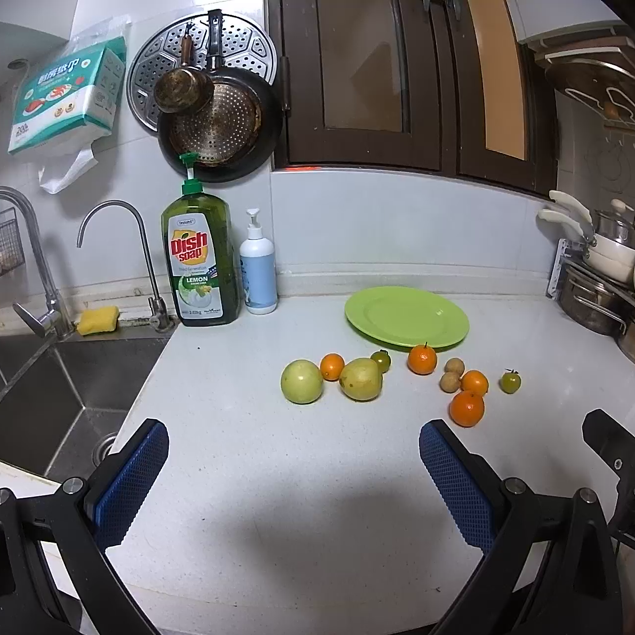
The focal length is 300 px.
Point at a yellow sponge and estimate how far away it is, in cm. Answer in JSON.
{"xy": [100, 319], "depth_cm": 54.5}
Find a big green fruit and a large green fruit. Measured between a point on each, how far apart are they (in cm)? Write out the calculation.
Big green fruit: at (301, 379), depth ≈ 33.4 cm
Large green fruit: at (361, 377), depth ≈ 32.8 cm
Offset across the image ≈ 6.7 cm
Depth offset = 33.4 - 32.8 = 0.6 cm
Distance = √(offset across the image² + depth offset²) = √(6.7² + 0.6²) = 6.7 cm
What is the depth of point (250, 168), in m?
0.485
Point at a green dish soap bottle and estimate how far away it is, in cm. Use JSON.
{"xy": [197, 226], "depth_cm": 42.7}
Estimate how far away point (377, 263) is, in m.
0.598
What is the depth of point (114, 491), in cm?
6.6
